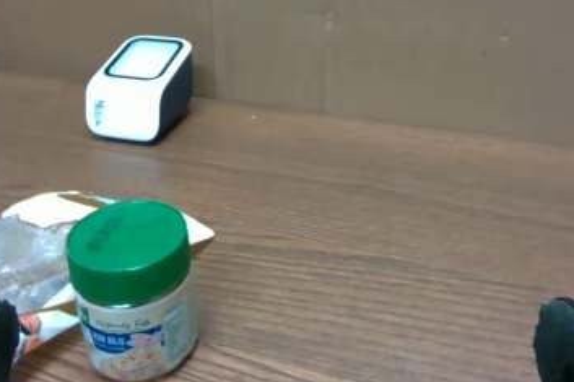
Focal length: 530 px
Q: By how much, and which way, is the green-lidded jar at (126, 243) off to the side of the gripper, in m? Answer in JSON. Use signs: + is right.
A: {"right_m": -0.088}
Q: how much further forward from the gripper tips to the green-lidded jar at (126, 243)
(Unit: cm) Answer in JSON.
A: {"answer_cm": 16.1}
